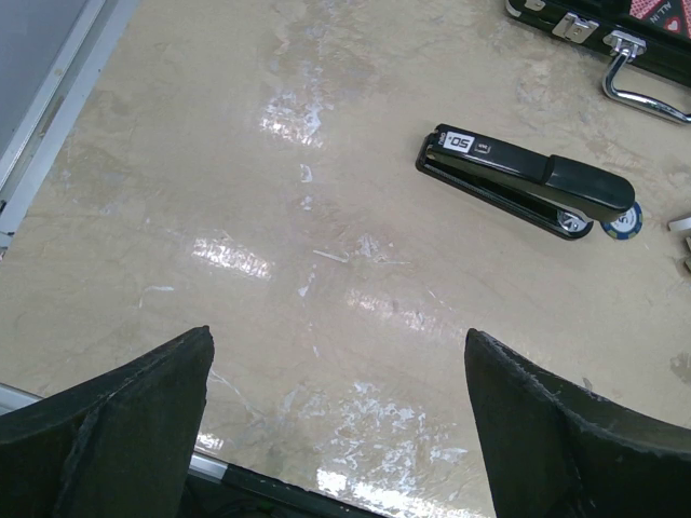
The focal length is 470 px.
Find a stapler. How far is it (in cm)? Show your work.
Pixel: (555, 191)
Edges: (421, 150), (619, 215)
Apparent span = sqrt((619 - 421)**2 + (215 - 150)**2) = 208 px
Physical span ~ 14.4 cm
Distance from the camera = focal length * physical span / apparent span = 470 * 14.4 / 208 = 32.5 cm
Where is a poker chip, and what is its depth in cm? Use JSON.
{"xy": [624, 231], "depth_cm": 38.5}
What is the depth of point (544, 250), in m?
0.374
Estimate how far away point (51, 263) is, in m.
0.315
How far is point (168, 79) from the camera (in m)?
0.343
